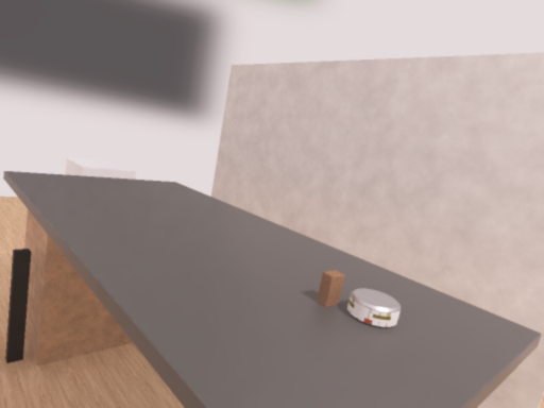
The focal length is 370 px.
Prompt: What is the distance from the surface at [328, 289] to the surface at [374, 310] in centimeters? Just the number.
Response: 8

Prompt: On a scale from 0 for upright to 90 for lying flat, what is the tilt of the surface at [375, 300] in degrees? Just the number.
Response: 89

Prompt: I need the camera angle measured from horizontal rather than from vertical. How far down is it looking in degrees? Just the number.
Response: 9

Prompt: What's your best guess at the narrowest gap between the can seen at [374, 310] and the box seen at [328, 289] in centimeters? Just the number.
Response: 2

